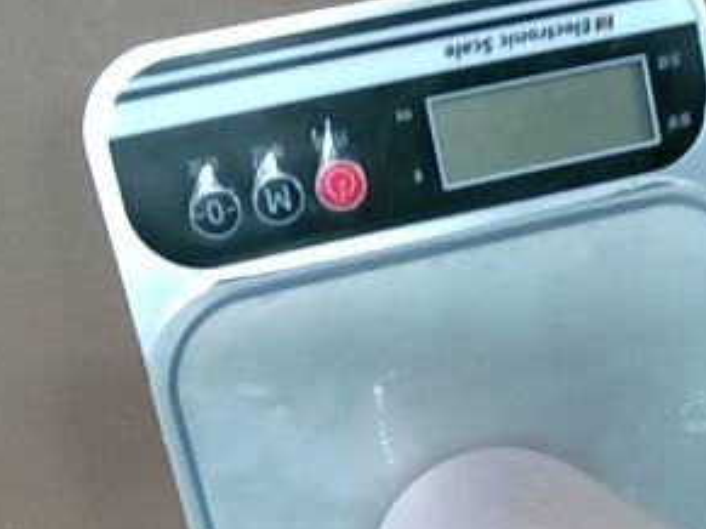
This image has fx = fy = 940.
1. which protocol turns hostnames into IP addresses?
DNS
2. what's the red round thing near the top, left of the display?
A power button
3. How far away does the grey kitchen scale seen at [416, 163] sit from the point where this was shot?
That's 0.223 m.
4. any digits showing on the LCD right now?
No, it's blank
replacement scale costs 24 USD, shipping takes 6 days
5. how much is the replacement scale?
24 USD
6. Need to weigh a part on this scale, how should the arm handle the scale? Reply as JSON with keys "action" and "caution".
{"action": "press the power button lightly, wait for a zero reading, then set the part gently on the middle of the platform", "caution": "don't push down hard on the platform, it can overload the load cell"}
